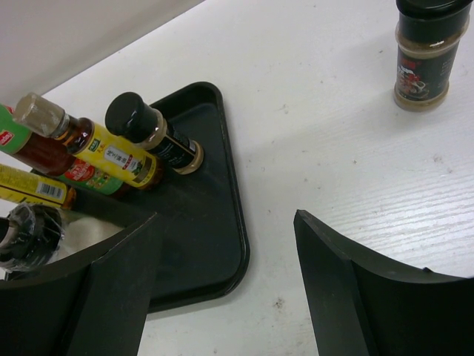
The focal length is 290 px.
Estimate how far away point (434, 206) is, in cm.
21.8
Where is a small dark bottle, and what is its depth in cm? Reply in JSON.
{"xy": [130, 119], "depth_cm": 24.2}
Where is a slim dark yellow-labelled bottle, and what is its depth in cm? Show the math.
Position in the image: (87, 141)
Edges: (18, 103), (159, 179)
Size in the image = √((159 - 18)² + (179 - 103)²) = 160 px
Physical size ≈ 14.9 cm
Depth = focal length · physical size / size in the image = 290 · 14.9 / 160 = 27.0 cm
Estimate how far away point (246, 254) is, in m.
0.24
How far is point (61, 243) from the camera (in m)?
0.25
